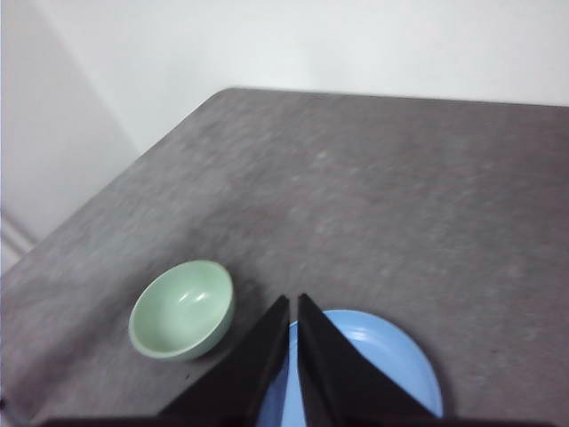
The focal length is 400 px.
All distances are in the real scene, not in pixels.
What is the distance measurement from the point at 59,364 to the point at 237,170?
41.9 cm

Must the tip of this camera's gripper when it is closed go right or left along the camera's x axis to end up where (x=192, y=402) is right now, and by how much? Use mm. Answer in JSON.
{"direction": "left", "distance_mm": 18}

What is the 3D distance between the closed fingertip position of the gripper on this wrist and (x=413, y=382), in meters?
0.338

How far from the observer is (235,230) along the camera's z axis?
2.129 feet

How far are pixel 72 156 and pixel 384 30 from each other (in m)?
0.892

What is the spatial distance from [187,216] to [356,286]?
344mm

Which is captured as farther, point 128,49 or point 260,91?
point 128,49

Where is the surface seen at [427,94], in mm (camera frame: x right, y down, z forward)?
(253, -220, 751)

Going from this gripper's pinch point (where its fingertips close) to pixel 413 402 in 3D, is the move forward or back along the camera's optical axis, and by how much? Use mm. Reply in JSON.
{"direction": "back", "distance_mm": 53}

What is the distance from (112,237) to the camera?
0.725 m

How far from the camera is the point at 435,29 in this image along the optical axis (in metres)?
0.658

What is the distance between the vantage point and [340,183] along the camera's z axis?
65.5 centimetres

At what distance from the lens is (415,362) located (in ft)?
1.333

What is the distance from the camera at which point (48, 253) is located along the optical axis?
745 mm

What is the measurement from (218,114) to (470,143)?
57.1cm

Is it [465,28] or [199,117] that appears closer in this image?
[465,28]

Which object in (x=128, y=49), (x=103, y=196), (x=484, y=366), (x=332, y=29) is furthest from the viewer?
(x=128, y=49)

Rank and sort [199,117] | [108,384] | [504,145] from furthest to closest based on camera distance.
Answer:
[199,117] → [504,145] → [108,384]

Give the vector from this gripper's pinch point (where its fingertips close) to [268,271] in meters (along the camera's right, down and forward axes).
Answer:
(-0.033, 0.055, 0.445)

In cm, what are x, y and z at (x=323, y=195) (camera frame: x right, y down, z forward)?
(5.1, -2.8, 64.8)

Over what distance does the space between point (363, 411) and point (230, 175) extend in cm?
71.2

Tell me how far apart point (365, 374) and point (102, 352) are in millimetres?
569

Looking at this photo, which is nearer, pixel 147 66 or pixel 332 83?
pixel 332 83

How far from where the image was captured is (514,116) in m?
0.651

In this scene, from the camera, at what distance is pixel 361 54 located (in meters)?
0.767

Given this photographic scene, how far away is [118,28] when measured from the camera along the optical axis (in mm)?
1111

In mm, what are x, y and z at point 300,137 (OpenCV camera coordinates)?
(18, -147, 785)
